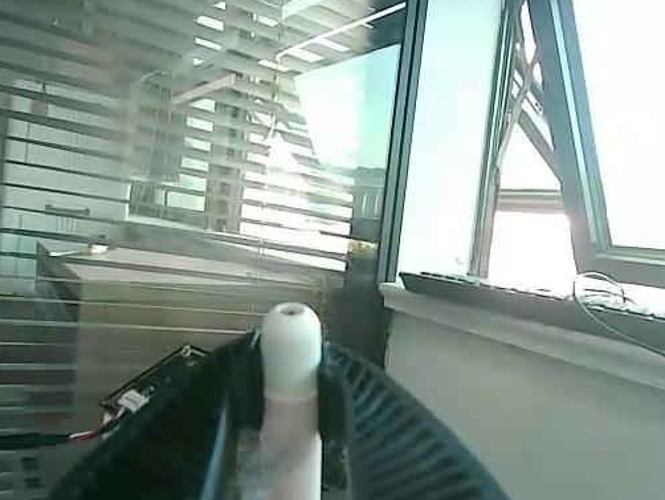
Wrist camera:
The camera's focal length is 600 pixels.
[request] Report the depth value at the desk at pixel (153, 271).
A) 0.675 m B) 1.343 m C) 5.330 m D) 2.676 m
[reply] A)
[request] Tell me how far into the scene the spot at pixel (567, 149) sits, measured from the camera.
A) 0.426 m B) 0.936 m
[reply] B)
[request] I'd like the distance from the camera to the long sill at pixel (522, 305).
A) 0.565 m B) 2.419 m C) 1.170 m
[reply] A)
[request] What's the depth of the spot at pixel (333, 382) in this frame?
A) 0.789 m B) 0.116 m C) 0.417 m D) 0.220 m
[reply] B)
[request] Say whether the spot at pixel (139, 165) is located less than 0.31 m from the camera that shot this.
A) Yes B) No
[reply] B)
